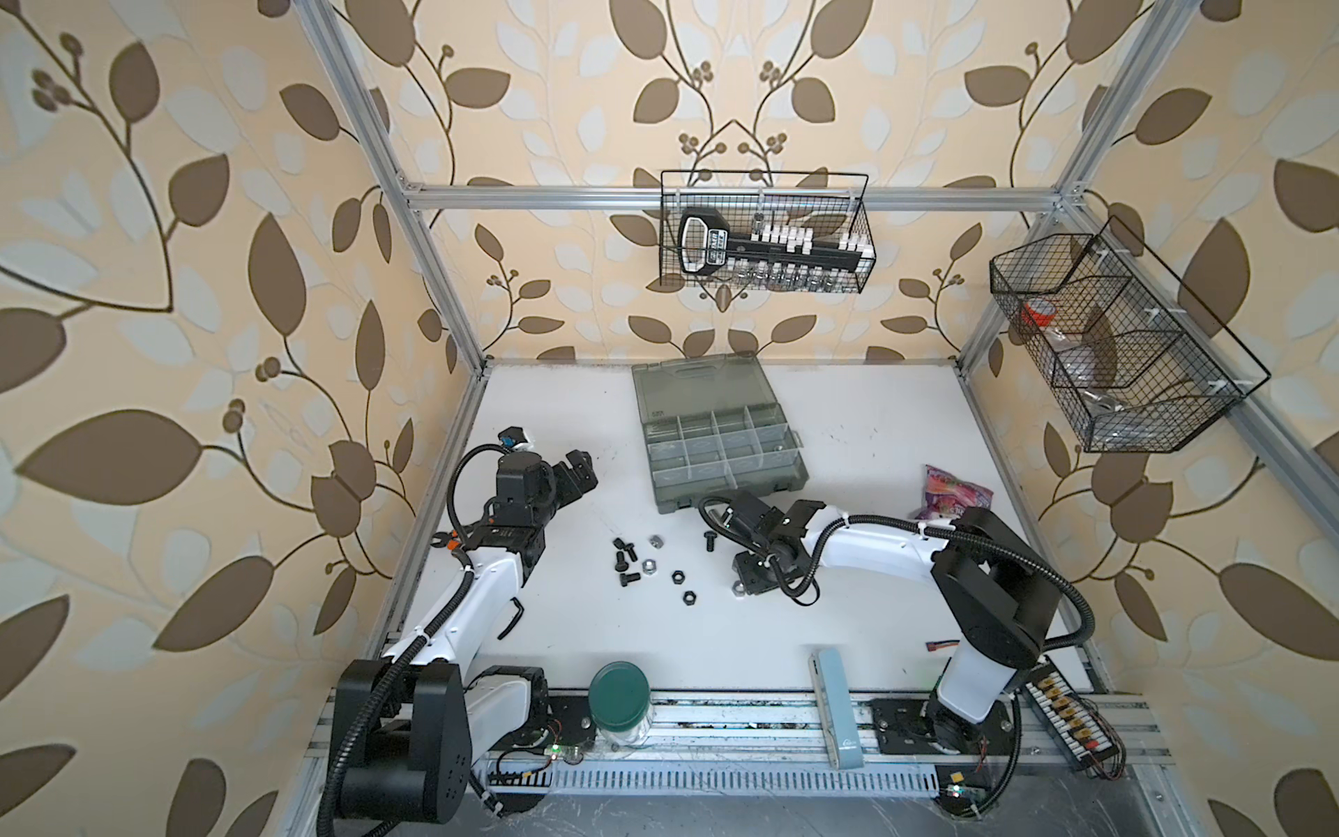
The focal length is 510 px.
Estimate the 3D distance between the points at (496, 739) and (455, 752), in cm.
17.0
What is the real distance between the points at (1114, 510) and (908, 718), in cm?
48.2
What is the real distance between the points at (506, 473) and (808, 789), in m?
0.599
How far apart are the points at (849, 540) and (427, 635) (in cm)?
44.1
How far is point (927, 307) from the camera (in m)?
1.142
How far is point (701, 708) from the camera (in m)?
0.775
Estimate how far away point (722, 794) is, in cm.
70.4
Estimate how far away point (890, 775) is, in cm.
71.9
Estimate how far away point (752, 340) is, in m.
1.214
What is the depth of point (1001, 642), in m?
0.468
